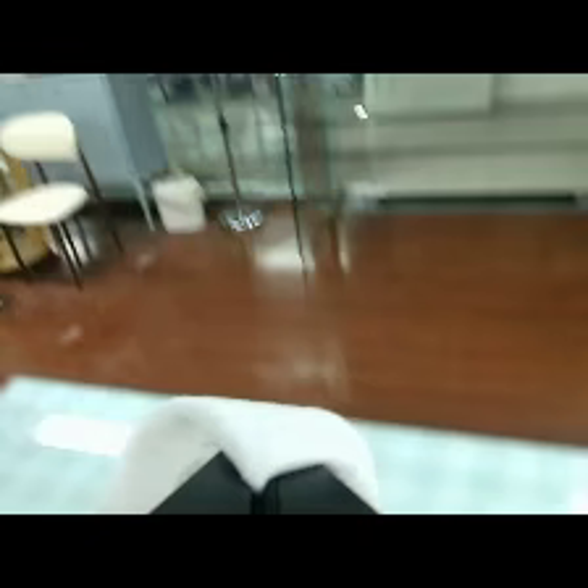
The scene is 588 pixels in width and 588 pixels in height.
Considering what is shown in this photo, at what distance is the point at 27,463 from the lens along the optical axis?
3.267 ft

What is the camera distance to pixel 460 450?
86.0cm

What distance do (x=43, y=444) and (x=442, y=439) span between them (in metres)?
0.651

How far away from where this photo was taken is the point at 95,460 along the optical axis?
96.8 cm

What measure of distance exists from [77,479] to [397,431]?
0.499m

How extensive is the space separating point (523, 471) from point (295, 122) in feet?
9.633

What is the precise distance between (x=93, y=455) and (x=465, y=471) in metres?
0.573

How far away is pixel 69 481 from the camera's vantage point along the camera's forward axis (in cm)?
94.1

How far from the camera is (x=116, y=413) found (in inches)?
41.78

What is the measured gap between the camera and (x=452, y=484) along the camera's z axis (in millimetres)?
816

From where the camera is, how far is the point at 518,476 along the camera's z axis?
81.1cm

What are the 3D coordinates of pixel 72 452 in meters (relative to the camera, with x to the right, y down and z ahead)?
(-0.301, 0.206, 0.992)

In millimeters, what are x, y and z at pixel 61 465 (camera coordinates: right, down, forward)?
(-312, 223, 972)

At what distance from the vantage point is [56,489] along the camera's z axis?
932 mm

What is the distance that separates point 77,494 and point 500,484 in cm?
60.8

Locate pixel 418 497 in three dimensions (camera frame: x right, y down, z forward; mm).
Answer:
(219, 227, 806)

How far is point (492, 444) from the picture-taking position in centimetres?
85.9
